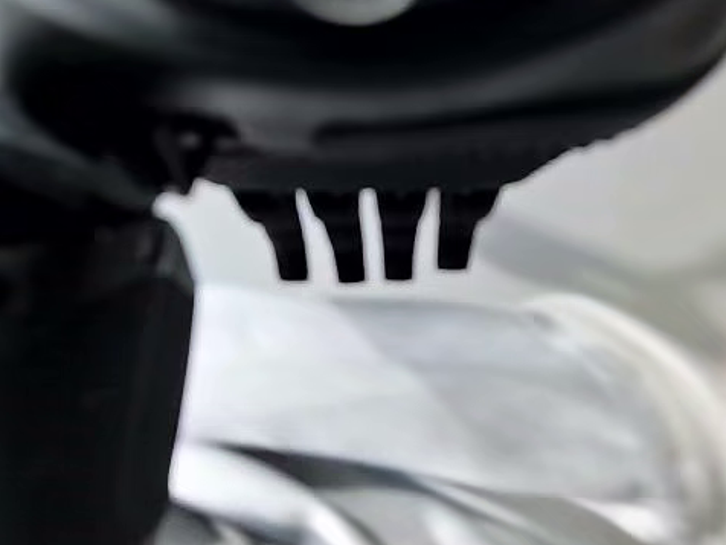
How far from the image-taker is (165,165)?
6.2 cm

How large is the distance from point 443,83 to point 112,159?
0.040 meters

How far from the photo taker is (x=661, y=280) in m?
0.333

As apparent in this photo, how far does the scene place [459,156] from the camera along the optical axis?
6.8 centimetres

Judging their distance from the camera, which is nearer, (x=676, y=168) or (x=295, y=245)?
(x=295, y=245)

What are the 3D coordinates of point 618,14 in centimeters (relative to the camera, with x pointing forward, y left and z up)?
(4.8, -2.7, 2.7)

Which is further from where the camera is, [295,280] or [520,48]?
[295,280]

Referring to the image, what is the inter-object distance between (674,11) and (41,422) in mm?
81

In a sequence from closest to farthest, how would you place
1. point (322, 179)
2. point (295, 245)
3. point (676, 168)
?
point (322, 179) < point (295, 245) < point (676, 168)

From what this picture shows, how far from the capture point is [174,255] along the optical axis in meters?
0.065

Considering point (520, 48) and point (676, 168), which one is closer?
point (520, 48)

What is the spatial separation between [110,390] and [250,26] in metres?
0.044

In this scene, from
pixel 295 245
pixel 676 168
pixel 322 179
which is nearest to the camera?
pixel 322 179

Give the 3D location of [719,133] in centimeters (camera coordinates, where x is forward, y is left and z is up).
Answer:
(28.7, -22.7, 8.8)

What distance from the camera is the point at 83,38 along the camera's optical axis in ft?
0.157

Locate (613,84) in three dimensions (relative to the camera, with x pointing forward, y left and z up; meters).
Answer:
(0.055, -0.030, 0.022)

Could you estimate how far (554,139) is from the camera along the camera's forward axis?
64 millimetres

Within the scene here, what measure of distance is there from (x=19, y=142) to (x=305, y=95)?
30mm

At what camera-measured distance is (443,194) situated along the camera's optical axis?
0.129m

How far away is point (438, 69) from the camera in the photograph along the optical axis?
0.169ft

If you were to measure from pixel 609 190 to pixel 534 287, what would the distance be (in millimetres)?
92

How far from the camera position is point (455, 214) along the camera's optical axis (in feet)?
0.439
